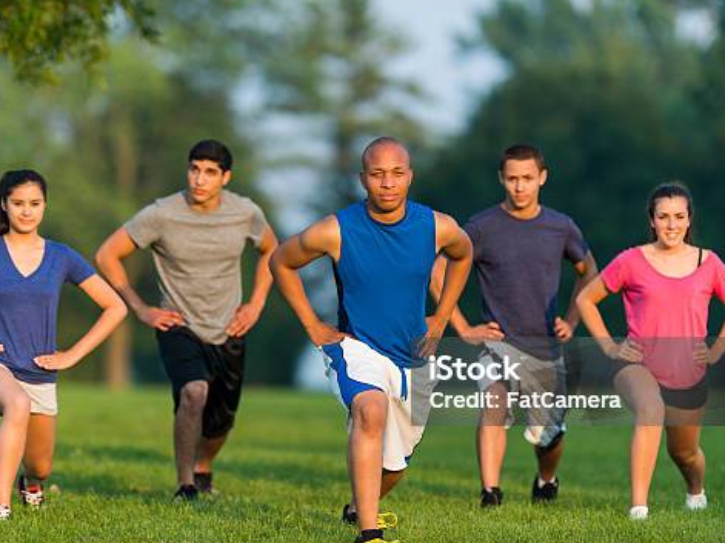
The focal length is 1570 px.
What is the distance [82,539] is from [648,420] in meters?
3.70

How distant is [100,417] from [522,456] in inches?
404

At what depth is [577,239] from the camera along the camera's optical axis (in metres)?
11.4

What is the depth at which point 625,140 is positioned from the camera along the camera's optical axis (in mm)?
49971

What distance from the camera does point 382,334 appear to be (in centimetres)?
899

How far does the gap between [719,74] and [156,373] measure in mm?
30514

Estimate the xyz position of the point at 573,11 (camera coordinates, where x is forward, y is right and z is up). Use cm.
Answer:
(7191, 965, 1190)

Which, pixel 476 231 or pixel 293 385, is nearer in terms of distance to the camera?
pixel 476 231

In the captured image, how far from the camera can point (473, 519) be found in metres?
10.1

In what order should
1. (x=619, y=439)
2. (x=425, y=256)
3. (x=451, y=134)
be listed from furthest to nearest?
(x=451, y=134), (x=619, y=439), (x=425, y=256)

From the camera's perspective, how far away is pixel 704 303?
34.2 ft

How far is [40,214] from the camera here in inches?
397

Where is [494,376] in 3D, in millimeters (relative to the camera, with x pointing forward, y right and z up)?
(11147, 940, -744)

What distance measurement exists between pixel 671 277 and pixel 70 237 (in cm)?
4733

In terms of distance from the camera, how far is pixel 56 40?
1663 cm

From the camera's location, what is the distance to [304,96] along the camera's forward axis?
70.3 metres

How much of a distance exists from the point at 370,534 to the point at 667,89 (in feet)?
201

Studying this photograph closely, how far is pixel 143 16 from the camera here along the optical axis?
54.9ft

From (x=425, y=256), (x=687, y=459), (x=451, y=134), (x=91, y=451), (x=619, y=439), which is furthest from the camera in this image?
(x=451, y=134)

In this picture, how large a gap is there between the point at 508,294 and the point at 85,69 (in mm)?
7733

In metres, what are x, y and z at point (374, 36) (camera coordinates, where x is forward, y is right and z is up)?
(79.45, 0.62, 11.94)

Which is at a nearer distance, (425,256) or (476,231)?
(425,256)

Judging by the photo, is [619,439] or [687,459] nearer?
[687,459]
